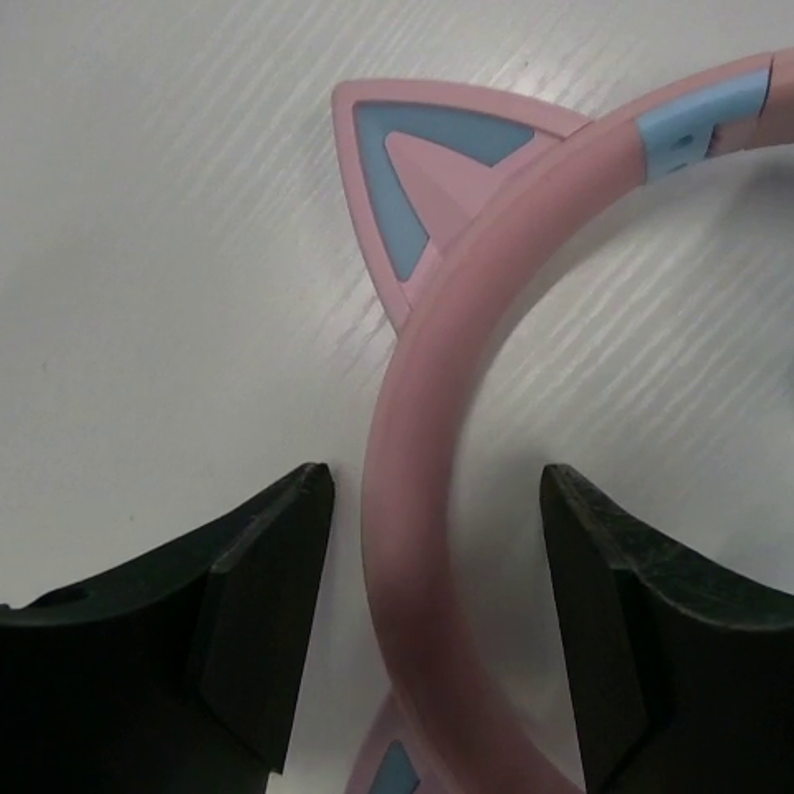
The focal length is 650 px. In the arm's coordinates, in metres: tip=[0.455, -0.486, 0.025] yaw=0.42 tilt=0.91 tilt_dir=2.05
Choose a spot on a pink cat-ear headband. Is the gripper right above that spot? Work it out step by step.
Pink cat-ear headband: at (470, 182)
Where the gripper would land: (432, 476)
Gap right in the picture ~ 0.010 m
Gap up in the picture ~ 0.058 m
Picture right, in the arm's axes = (cos(yaw), sin(yaw)) = (cos(0.42), sin(0.42)) = (0.913, 0.408)
Picture up, in the arm's axes = (-sin(yaw), cos(yaw)) = (-0.408, 0.913)
Move = gap right * picture right + gap up * picture up = 0.010 * (0.913, 0.408) + 0.058 * (-0.408, 0.913) = (-0.015, 0.057) m
New position = tip + move = (0.455, -0.486) + (-0.015, 0.057) = (0.440, -0.429) m
Distance to move = sqrt((-0.015)**2 + 0.057**2) = 0.059 m
Lined up (within 0.02 m)? 0.059 >= 0.02, so no
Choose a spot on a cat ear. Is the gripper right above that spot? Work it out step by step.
Cat ear: at (425, 148)
Where the gripper would land: (432, 476)
Gap right in the picture ~ 0.003 m
Gap up in the picture ~ 0.065 m
Picture right, in the arm's axes = (cos(yaw), sin(yaw)) = (cos(0.42), sin(0.42)) = (0.913, 0.408)
Picture up, in the arm's axes = (-sin(yaw), cos(yaw)) = (-0.408, 0.913)
Move = gap right * picture right + gap up * picture up = 0.003 * (0.913, 0.408) + 0.065 * (-0.408, 0.913) = (-0.024, 0.061) m
New position = tip + move = (0.455, -0.486) + (-0.024, 0.061) = (0.431, -0.425) m
Distance to move = sqrt((-0.024)**2 + 0.061**2) = 0.066 m
Lined up (within 0.02 m)? 0.066 >= 0.02, so no
